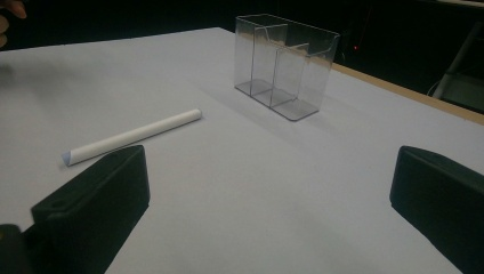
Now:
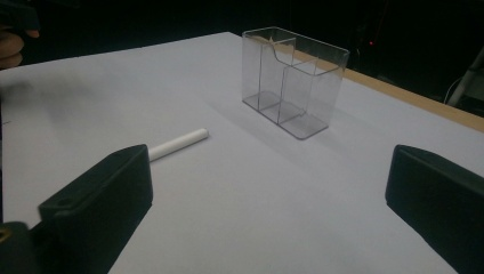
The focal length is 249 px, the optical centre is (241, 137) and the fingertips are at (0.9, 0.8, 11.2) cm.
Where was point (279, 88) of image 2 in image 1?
[271, 71]
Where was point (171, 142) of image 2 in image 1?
[164, 120]
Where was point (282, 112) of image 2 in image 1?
[274, 97]
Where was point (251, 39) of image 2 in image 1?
[244, 24]
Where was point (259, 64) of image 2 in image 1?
[252, 48]
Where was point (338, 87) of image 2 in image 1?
[328, 73]
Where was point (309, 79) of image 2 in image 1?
[302, 60]
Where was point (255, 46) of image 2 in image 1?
[247, 30]
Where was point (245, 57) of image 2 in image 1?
[238, 42]
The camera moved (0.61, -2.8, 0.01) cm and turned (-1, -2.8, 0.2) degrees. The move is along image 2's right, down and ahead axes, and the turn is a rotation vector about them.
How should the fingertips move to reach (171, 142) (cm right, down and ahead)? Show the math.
Match in image 1: (164, 120)
Lens distortion: small
Corrected for the turn = (164, 120) rotated by (1, 2.8, -0.2) degrees = (177, 116)
Parallax in y = 116 - 142 = -26 px
Pixels from centre = 116 - 137 = -21 px
Depth = (focal length * move down - pixels from centre * move ahead) / parallax = (249 * (-2.8) - (-21) * 0.01) / (-26) = (-697.2 - (-0.21)) / (-26) = -696.99 / (-26) = 26.8 cm
Right of the camera = (x - centre x) * depth / focal length = (171 - 241) * 26.8 / 249 = -7.5 cm
Down from the camera = (y - centre y) * depth / focal length = (142 - 137) * 26.8 / 249 = 0.5 cm
Offset = (right, down, depth) - fingertips = (-7.5, 0.5, 26.8) - (0.9, 0.8, 11.2) = (-8.4, -0.3, 15.6) cm
Would the fingertips close on that exact spot? no
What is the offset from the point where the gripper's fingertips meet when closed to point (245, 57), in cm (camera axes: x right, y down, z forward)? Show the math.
Match in image 1: (238, 42)
Lens distortion: small
Corrected for the turn = (238, 42) rotated by (1, 2.8, -0.2) degrees = (250, 37)
Parallax in y = 37 - 57 = -20 px
Pixels from centre = 37 - 137 = -100 px
Depth = (focal length * move down - pixels from centre * move ahead) / parallax = (249 * (-2.8) - (-100) * 0.01) / (-20) = (-697.2 - (-1)) / (-20) = -696.2 / (-20) = 34.8 cm
Right of the camera: about 0.7 cm
Down from the camera: about -11.3 cm
Offset = (right, down, depth) - fingertips = (0.7, -11.3, 34.8) - (0.9, 0.8, 11.2) = (-0.2, -12.1, 23.6) cm
Would the fingertips close on that exact spot? no
